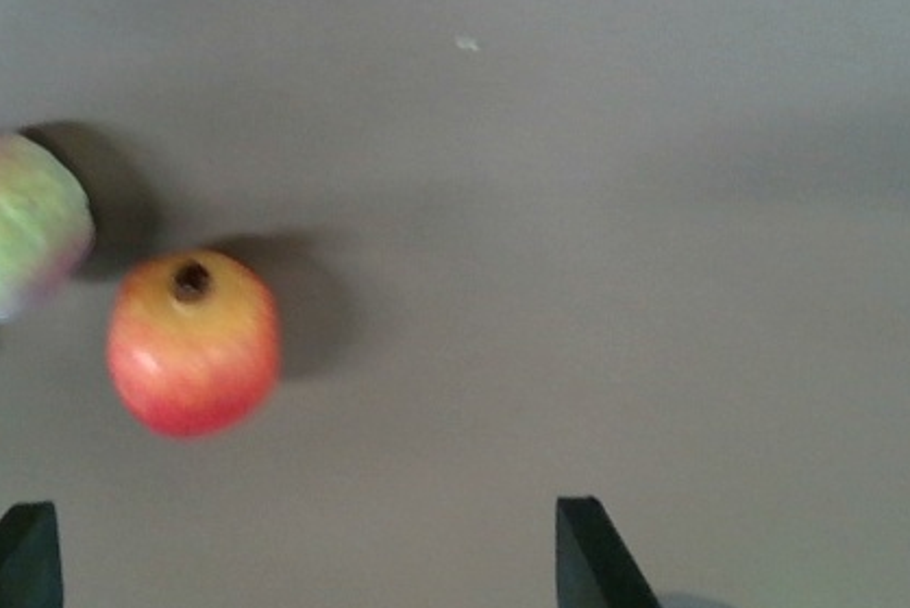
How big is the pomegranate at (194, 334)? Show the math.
Real size ≈ 7.5 cm
Opposite edges: (194, 251), (194, 436)
Apparent size = 436 − 251 = 185 px
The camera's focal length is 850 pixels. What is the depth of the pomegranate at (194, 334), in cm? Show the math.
Depth = focal length × real size / apparent size = 850 × 7.5 / 185 = 34.5 cm
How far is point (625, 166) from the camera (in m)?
0.344
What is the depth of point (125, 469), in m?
0.441
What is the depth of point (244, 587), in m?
0.465
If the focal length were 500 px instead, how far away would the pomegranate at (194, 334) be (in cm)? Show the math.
Depth = focal length × real size / apparent size = 500 × 7.5 / 185 = 20.3 cm
